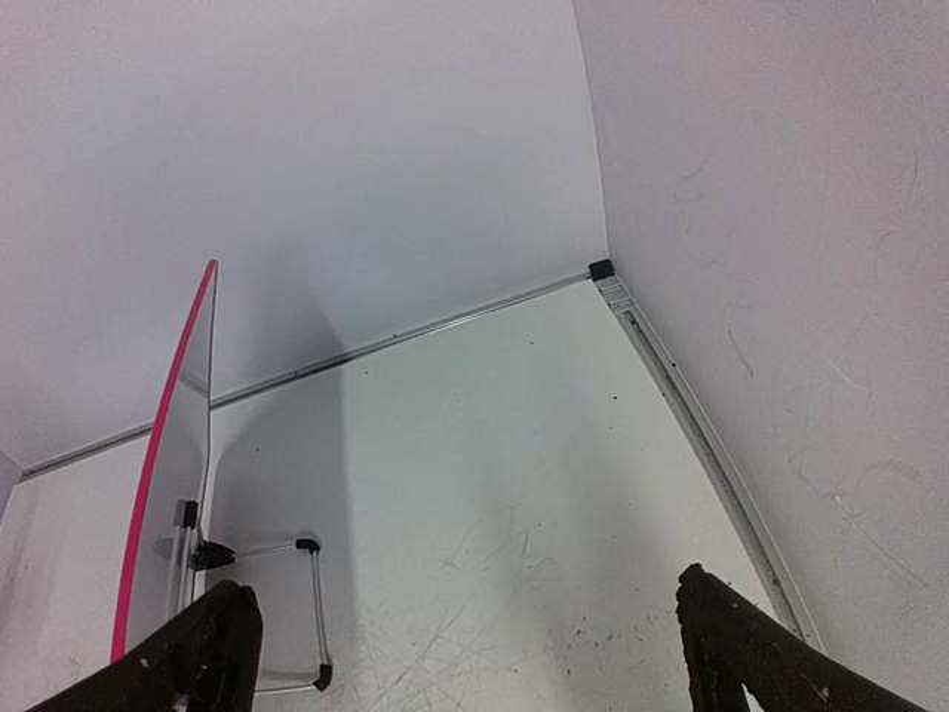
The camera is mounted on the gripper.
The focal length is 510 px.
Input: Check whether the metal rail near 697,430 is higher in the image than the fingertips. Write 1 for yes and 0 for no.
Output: 1
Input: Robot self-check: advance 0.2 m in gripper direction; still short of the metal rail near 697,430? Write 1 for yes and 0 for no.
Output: 1
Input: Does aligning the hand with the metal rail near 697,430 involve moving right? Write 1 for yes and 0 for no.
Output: 1
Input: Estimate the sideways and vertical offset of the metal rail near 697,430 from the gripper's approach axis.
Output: 0.222 m right, then 0.175 m down
